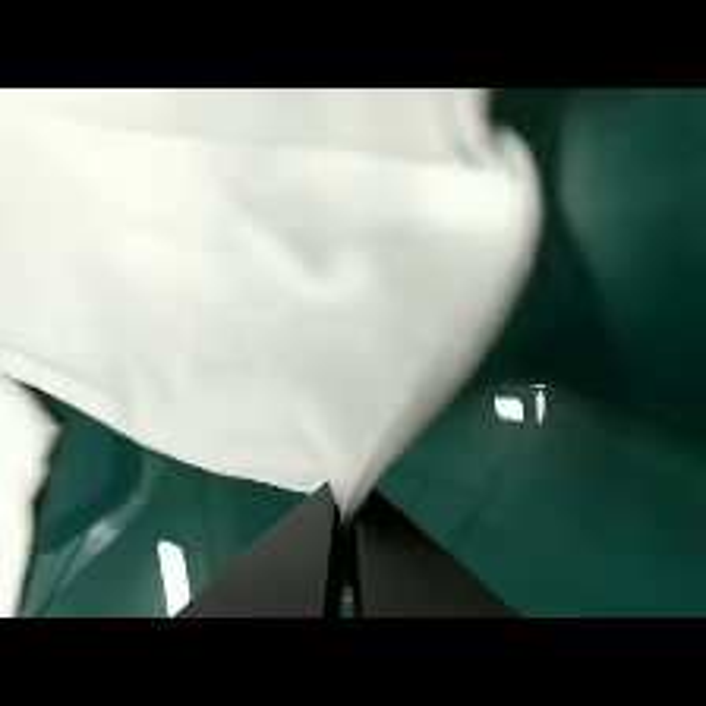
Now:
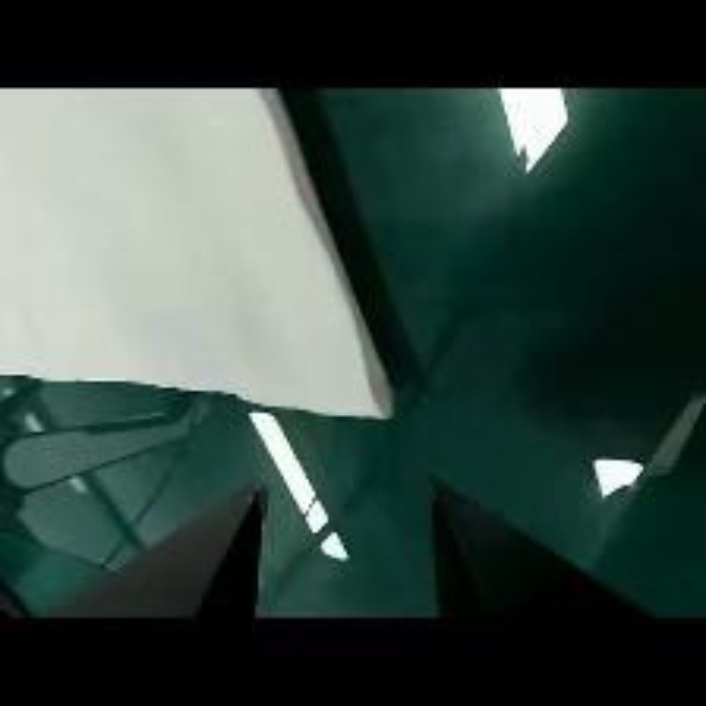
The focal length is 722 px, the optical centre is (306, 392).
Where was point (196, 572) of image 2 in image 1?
on the gripper
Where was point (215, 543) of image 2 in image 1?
on the gripper
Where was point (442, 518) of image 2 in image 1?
on the gripper
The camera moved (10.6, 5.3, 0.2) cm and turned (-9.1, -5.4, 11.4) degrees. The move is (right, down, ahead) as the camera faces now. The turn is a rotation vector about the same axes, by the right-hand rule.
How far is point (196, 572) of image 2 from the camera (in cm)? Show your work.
Match in image 1: it moves with the camera, so can't triangulate
Depth ~ 11.9 cm
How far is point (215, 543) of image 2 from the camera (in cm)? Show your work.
Match in image 1: it moves with the camera, so can't triangulate
Depth ~ 13.0 cm
